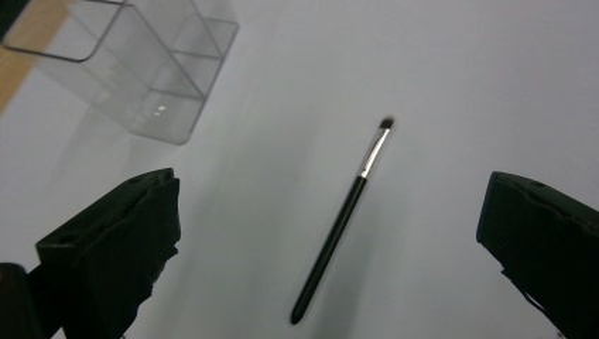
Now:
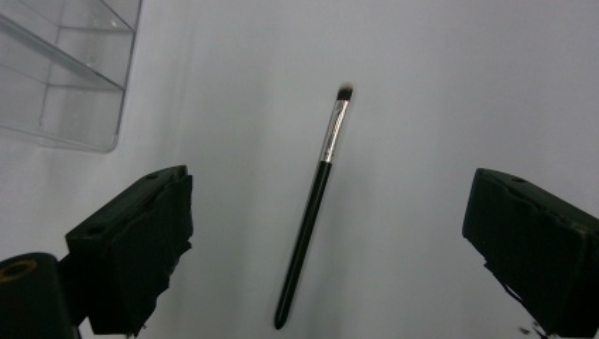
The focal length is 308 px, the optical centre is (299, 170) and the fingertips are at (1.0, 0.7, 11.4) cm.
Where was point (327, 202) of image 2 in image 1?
[358, 213]
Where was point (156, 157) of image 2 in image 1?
[218, 154]
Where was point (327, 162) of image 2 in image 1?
[363, 177]
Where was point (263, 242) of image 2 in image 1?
[294, 240]
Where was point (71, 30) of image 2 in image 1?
[178, 53]
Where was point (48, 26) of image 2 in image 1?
[163, 48]
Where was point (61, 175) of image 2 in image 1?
[139, 158]
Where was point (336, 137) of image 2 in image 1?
[375, 158]
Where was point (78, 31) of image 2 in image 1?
[183, 54]
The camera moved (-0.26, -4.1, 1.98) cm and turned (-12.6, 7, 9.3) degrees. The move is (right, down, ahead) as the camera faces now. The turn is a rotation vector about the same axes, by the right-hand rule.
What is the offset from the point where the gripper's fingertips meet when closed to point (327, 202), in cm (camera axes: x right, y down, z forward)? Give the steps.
In image 1: (358, 213)
Lens distortion: small
With the camera's turn undone = (358, 213) rotated by (12.6, -7, -9.3) degrees = (320, 138)
Parallax in y = 138 - 202 = -64 px
Pixels from centre = 138 - 170 = -32 px
Depth = (focal length * move down - pixels from centre * move ahead) / parallax = (308 * (-4.1) - (-32) * 1.98) / (-64) = (-1262.8 - (-63.36)) / (-64) = -1199.44 / (-64) = 18.7 cm
Right of the camera = (x - centre x) * depth / focal length = (327 - 299) * 18.7 / 308 = 1.7 cm
Down from the camera = (y - centre y) * depth / focal length = (202 - 170) * 18.7 / 308 = 1.9 cm
Offset = (right, down, depth) - fingertips = (1.7, 1.9, 18.7) - (1.0, 0.7, 11.4) = (0.7, 1.2, 7.3) cm
Is that point where the fingertips would close? no
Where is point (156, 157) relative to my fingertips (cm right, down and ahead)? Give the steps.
In image 1: (218, 154)
Lens distortion: small
With the camera's turn undone = (218, 154) rotated by (12.6, -7, -9.3) degrees = (165, 100)
Parallax in y = 100 - 157 = -57 px
Pixels from centre = 100 - 170 = -70 px
Depth = (focal length * move down - pixels from centre * move ahead) / parallax = (308 * (-4.1) - (-70) * 1.98) / (-57) = (-1262.8 - (-138.6)) / (-57) = -1124.2 / (-57) = 19.7 cm
Right of the camera = (x - centre x) * depth / focal length = (156 - 299) * 19.7 / 308 = -9.1 cm
Down from the camera = (y - centre y) * depth / focal length = (157 - 170) * 19.7 / 308 = -0.8 cm
Offset = (right, down, depth) - fingertips = (-9.1, -0.8, 19.7) - (1.0, 0.7, 11.4) = (-10.1, -1.5, 8.3) cm
Is that point where the fingertips would close? no
